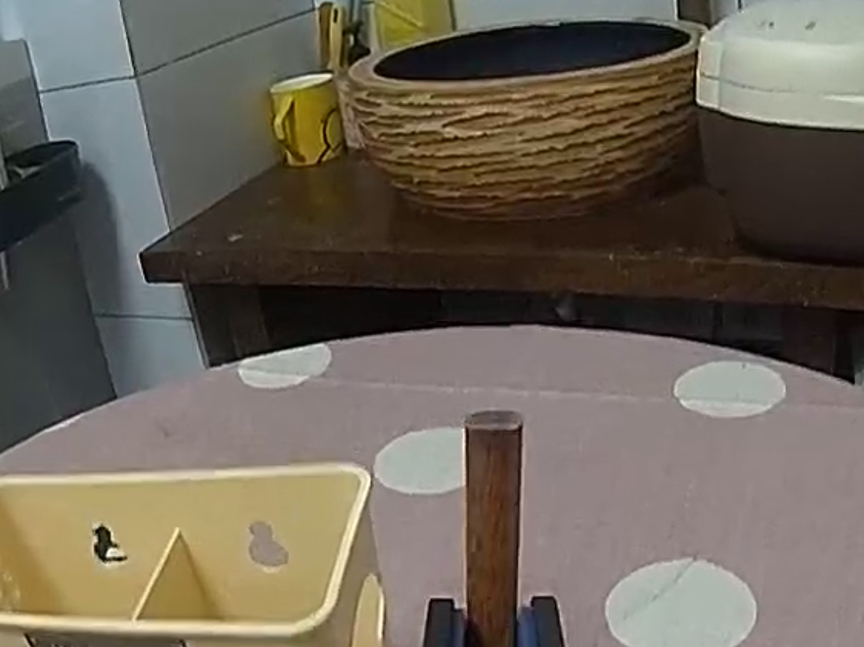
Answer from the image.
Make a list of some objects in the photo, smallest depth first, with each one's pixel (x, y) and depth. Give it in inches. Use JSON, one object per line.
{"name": "woven brown basin", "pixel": [577, 117], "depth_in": 32.0}
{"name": "yellow mug", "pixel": [308, 129], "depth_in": 46.0}

